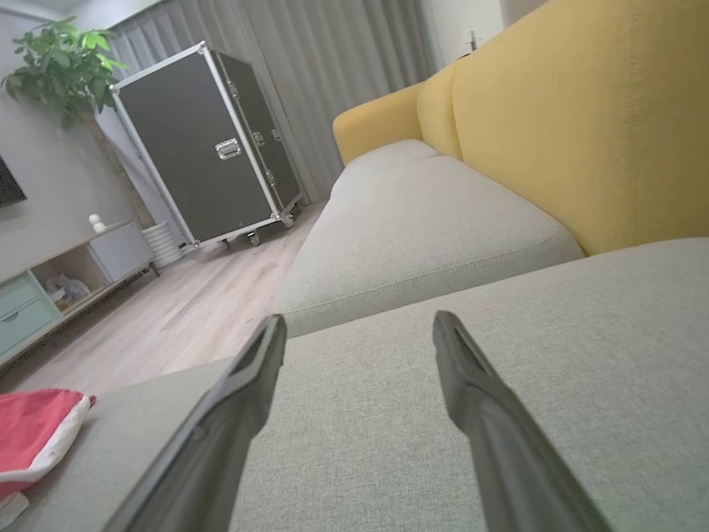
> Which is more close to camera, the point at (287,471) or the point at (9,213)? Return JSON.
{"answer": "point at (287,471)"}
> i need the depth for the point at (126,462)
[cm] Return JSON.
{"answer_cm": 32}
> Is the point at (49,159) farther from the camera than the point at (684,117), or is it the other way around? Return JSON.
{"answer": "point at (49,159)"}
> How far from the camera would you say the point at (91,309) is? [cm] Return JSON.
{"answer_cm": 271}
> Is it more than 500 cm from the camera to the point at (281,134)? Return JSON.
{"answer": false}
